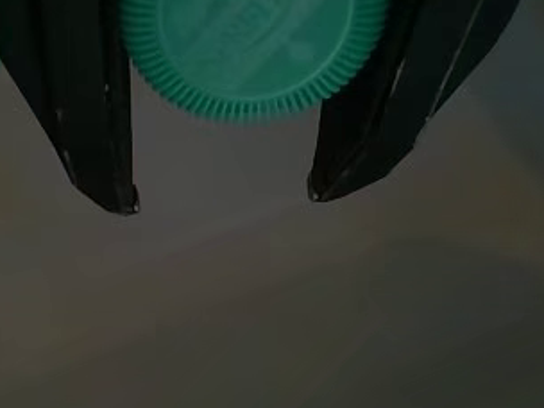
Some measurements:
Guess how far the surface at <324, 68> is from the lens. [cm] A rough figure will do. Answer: 8
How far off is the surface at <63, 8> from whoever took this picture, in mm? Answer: 70
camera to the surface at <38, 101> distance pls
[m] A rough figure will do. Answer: 0.08
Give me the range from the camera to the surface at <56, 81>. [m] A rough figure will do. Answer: 0.08
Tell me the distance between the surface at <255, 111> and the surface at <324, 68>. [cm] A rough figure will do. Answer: 1
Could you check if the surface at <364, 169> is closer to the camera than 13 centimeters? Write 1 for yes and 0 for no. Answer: 1
